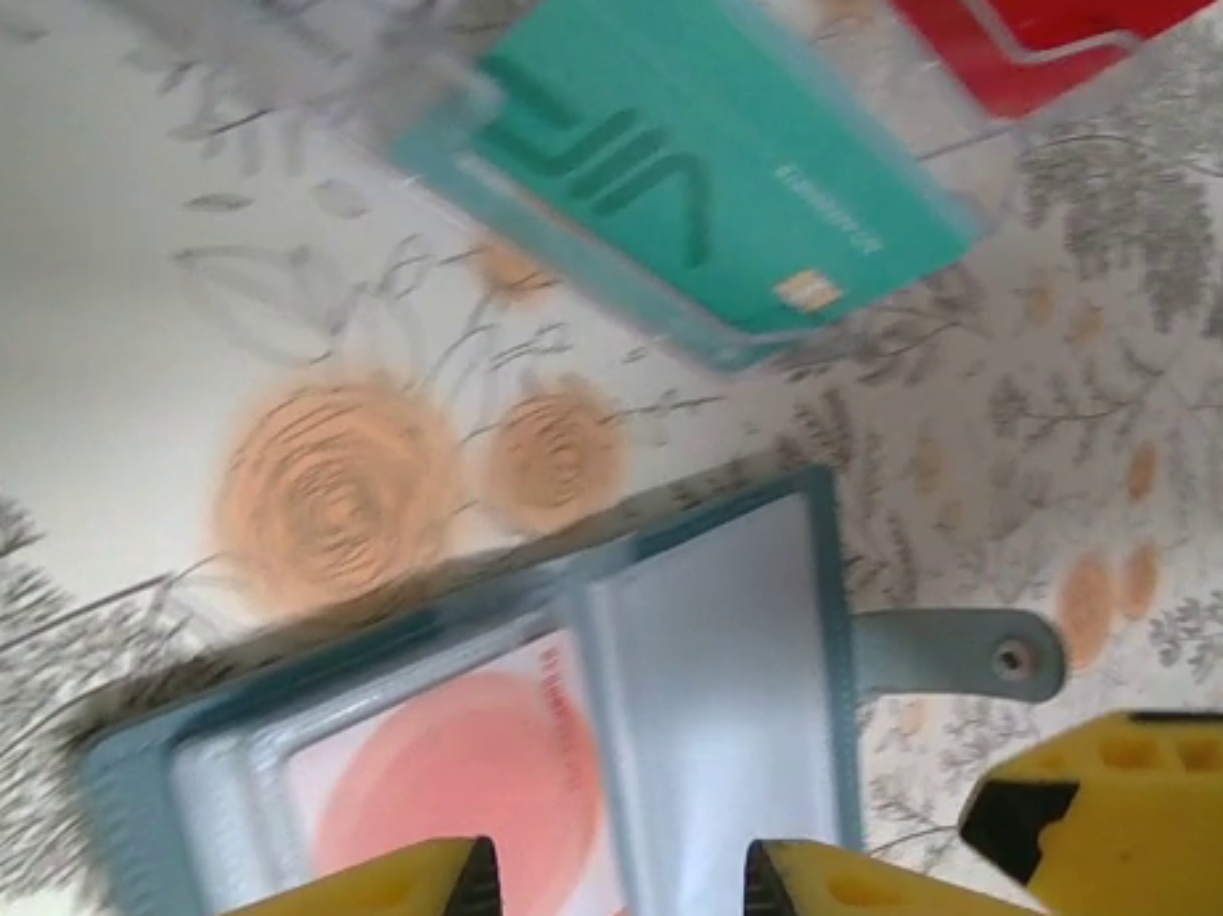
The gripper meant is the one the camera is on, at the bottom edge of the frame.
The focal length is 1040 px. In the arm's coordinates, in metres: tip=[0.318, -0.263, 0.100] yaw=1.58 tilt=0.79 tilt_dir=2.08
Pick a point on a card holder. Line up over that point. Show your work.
Card holder: pixel (644, 692)
Where the gripper would land: (291, 712)
Gap right in the picture ≈ 0.069 m
Gap up in the picture ≈ -0.011 m
Picture right, in the arm's axes = (cos(yaw), sin(yaw)) = (cos(1.58), sin(1.58)) = (-0.009, 1.000)
Picture up, in the arm's axes = (-sin(yaw), cos(yaw)) = (-1.000, -0.009)
Move = gap right × picture right + gap up × picture up = 0.069 × (-0.009, 1.000) + (-0.011) × (-1.000, -0.009) = (0.010, 0.069) m
New position = tip + move = (0.318, -0.263) + (0.010, 0.069) = (0.328, -0.194) m
Length of the move = √(0.010² + 0.069²) = 0.070 m
Lined up already (within 0.02 m)? 0.070 ≥ 0.02, so no
